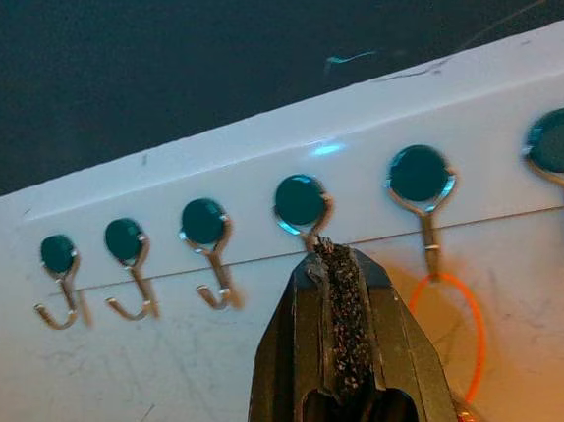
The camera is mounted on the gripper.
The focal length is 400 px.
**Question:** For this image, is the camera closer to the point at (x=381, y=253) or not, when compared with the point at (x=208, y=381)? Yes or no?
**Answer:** Yes

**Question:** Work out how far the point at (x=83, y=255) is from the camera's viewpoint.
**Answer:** 18.7cm

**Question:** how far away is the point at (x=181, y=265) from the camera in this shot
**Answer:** 16.7cm

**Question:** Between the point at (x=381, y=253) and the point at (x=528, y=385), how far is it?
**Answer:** 6.3cm

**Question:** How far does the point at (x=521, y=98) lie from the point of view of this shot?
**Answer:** 11.4cm

